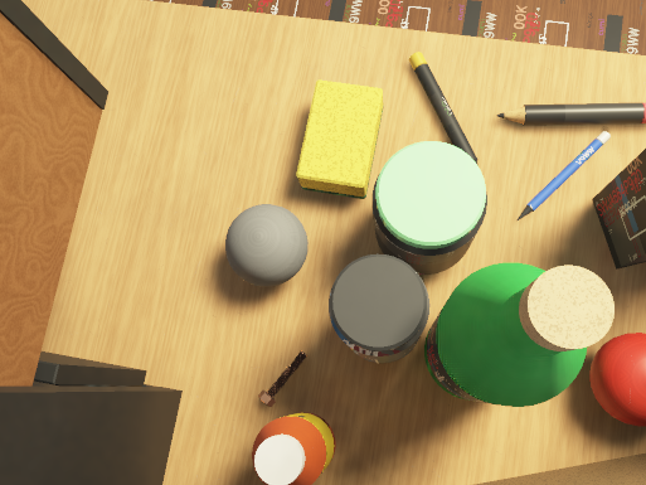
**Tell me the distance between the camera and the marker located at (441, 105). Answer in a sentence.**
The marker located at (441, 105) appears at a camera distance of 56.1 cm.

**From the camera, how far is the sponge located at (340, 139)? Answer in a sentence.**
The camera depth at the sponge located at (340, 139) is 53.9 cm.

**Tell me the distance between the camera and the pen located at (566, 174). Answer in a sentence.**
The distance from the camera to the pen located at (566, 174) comes out to 54.1 cm.

**Determine whether point (149, 449) is positioned at a distance of less than 100 cm from the camera.**
Yes.

